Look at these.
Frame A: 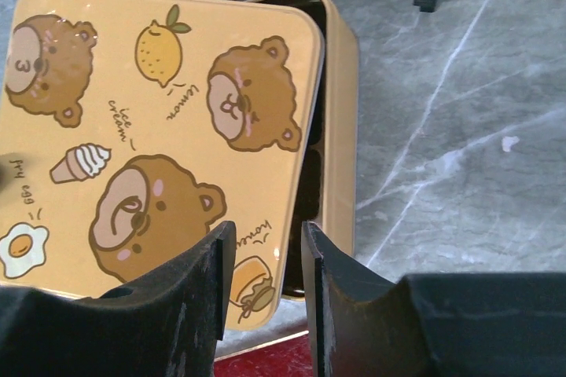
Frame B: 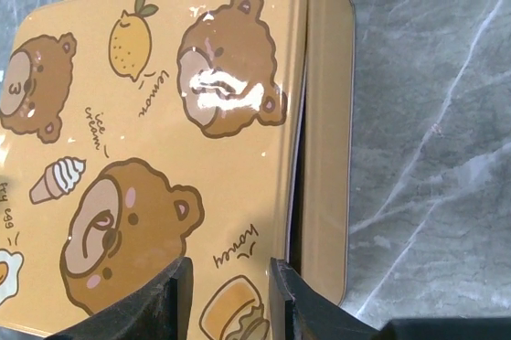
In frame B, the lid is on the left.
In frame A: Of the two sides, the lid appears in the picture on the left.
